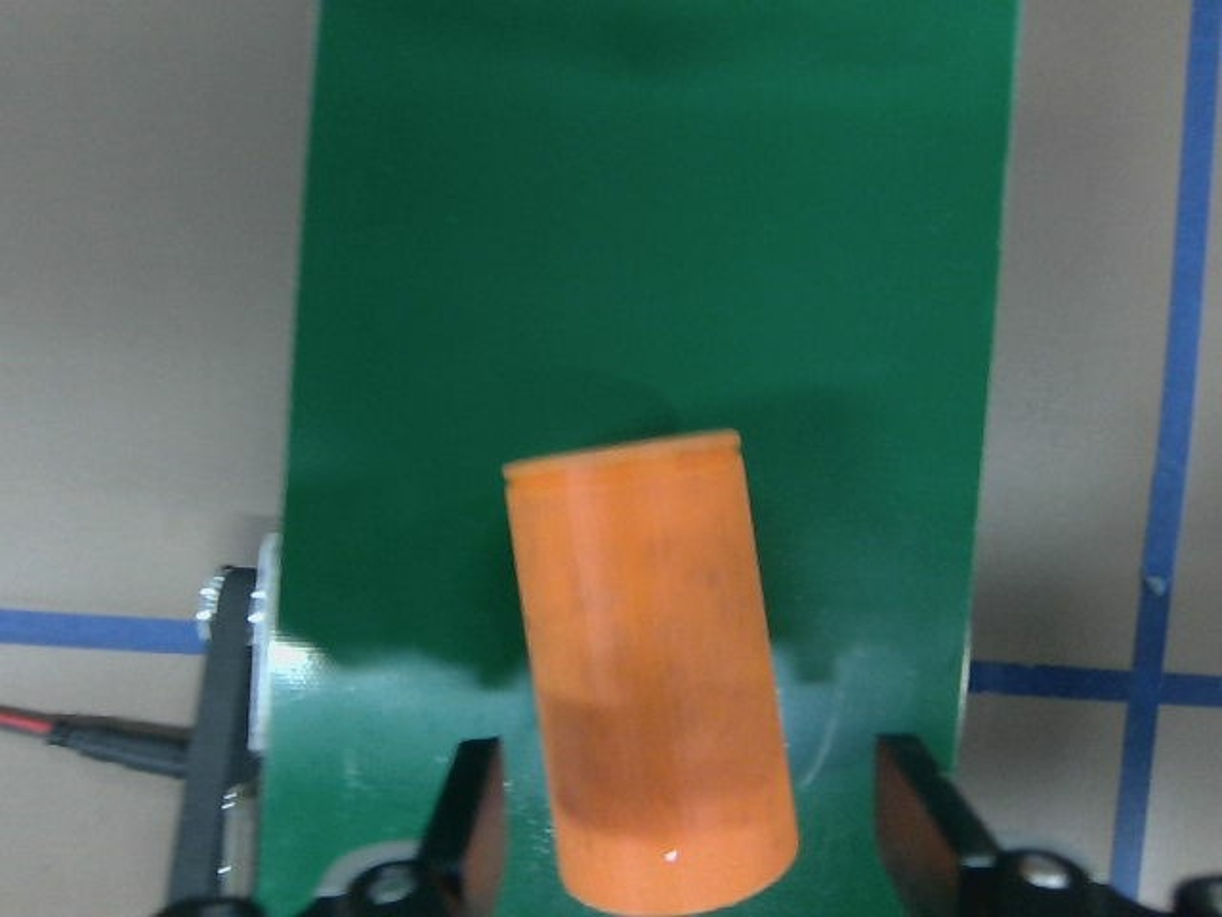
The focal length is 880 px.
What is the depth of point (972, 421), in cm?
18.5
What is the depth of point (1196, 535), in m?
0.27
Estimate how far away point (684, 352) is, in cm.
18.3
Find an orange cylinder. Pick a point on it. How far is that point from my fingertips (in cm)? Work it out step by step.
Where the fingertips would meet: at (684, 779), depth ~ 16.0 cm
Orange cylinder: at (634, 539), depth ~ 15.2 cm
Ahead = object depth - fingertip depth = 15.2 - 16.0 = -0.8 cm
Right of the fingertips ~ -0.9 cm
Down from the fingertips ~ -4.4 cm
Distance = sqrt(ahead**2 + right**2 + down**2) = sqrt((-0.8)**2 + (-0.9)**2 + (-4.4)**2) = 4.6 cm
